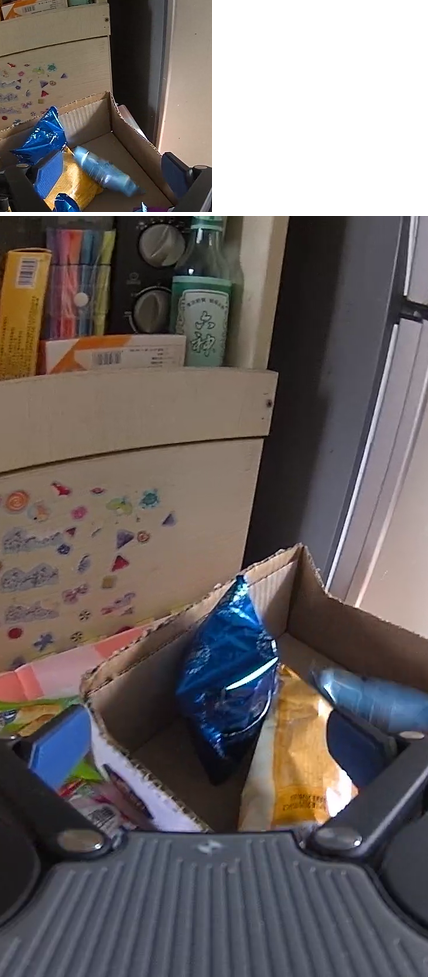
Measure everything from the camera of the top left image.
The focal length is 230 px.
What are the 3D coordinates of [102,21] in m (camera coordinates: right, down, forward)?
(-0.006, -0.140, 0.358)

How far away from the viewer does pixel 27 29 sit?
33.4cm

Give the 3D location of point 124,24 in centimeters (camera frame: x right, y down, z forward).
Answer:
(4.1, -18.1, 48.2)

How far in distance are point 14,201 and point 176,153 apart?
1.465 feet

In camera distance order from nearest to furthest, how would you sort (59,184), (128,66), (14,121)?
(59,184) < (14,121) < (128,66)

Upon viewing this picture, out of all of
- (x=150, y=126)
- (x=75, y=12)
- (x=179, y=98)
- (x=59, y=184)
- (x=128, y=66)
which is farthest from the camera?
(x=128, y=66)

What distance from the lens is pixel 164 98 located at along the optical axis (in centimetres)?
36.8

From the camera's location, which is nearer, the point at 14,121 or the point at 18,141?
the point at 18,141

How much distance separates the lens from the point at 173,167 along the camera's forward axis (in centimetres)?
11.2

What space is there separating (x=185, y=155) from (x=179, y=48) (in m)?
0.269

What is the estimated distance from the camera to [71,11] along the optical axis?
335 millimetres

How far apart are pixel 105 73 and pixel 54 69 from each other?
0.094 m

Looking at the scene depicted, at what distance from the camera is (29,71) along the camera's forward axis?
37.8 cm

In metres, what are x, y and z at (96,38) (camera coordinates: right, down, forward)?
(-0.017, -0.115, 0.375)

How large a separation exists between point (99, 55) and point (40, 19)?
12.2 cm

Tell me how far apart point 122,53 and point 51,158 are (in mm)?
452

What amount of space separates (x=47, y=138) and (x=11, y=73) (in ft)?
0.541

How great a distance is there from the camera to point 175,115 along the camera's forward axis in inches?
15.44

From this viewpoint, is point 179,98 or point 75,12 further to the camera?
point 179,98

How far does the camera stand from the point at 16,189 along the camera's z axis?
74 mm

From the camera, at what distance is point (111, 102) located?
0.341 m

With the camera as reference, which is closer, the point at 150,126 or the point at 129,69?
the point at 150,126

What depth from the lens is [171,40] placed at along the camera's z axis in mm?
298
